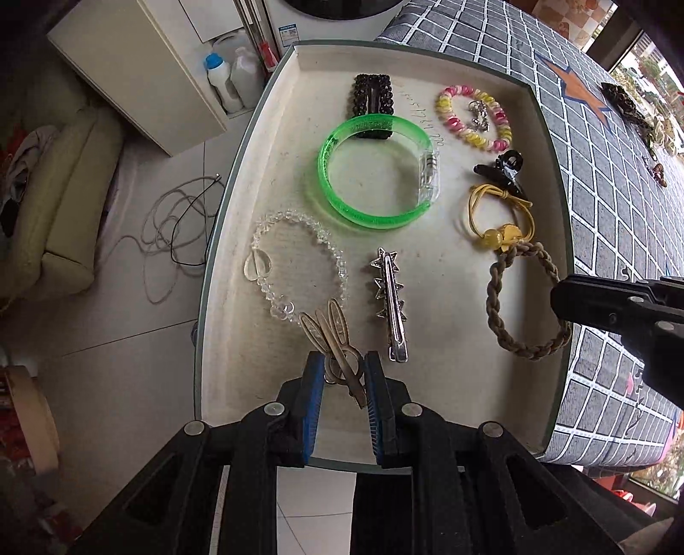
[request] distance from the black beaded clip at pixel x=372, y=96 to the silver star barrette at pixel x=389, y=299? [centimeters] Just the number.
[reply] 15.5
[request] Distance, the tray at pixel x=240, y=239 to the small metal charm at pixel x=479, y=113? [centimeters] Just the number.
[reply] 21.4
[request] Measure the straight-line distance from the spot at x=221, y=177 to the spot at x=438, y=403. [centimeters] Just the number.
[reply] 93.2
